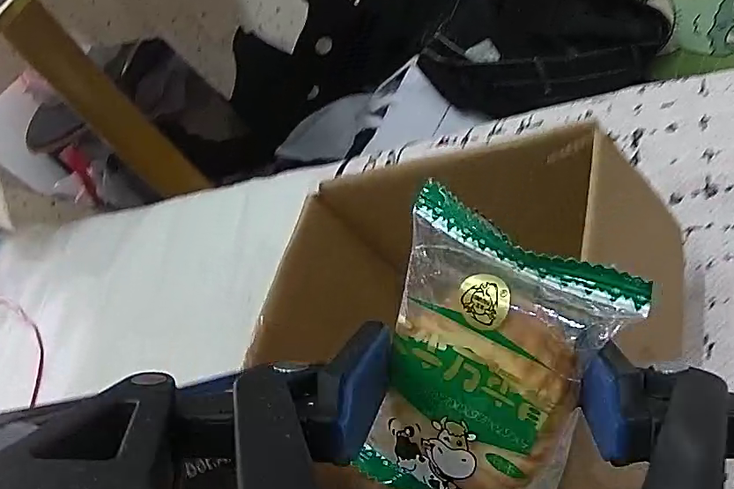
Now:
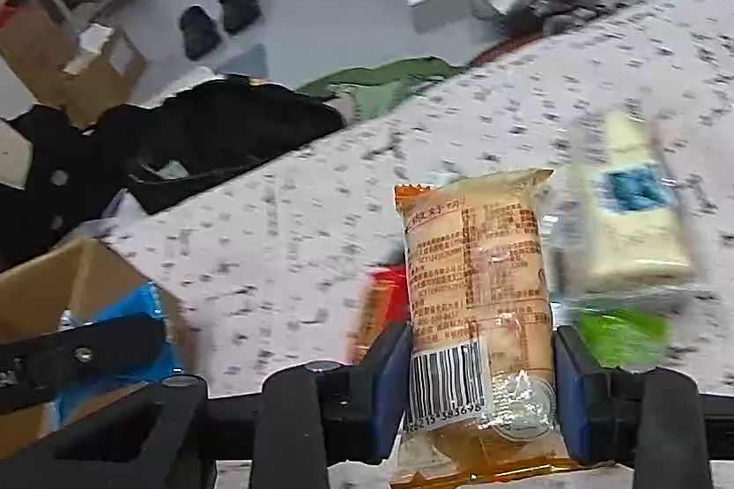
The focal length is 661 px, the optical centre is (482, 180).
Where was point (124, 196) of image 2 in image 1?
[409, 73]
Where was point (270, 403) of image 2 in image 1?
on the gripper
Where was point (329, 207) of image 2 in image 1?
out of view
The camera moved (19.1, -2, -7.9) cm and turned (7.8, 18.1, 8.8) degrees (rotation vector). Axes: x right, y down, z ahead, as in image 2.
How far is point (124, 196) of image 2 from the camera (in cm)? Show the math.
In image 1: (409, 73)
Lens distortion: too large to triangulate
Estimated depth ≈ 114.4 cm
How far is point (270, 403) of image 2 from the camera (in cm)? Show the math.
In image 1: it moves with the camera, so can't triangulate
Estimated depth ≈ 8.4 cm
